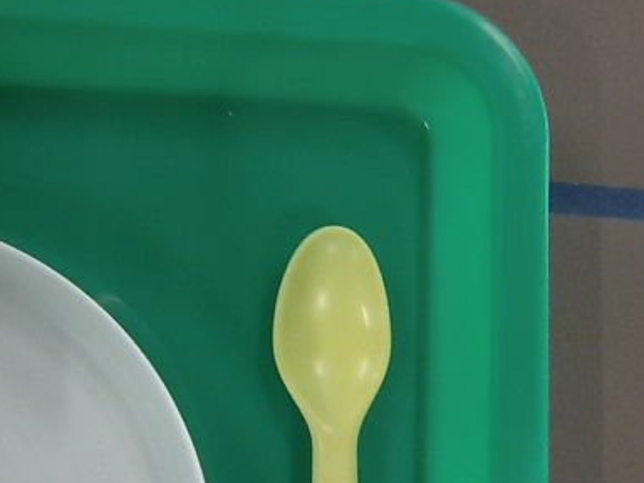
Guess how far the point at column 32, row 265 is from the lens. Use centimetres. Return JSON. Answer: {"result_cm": 20.3}
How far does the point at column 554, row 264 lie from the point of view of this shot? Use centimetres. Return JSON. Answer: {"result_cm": 24.1}
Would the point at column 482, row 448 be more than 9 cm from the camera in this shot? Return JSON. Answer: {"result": true}
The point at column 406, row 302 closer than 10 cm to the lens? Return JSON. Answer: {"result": false}
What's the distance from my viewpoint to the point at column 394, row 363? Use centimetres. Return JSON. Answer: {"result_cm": 23.1}
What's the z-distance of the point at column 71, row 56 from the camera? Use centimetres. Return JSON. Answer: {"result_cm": 21.1}
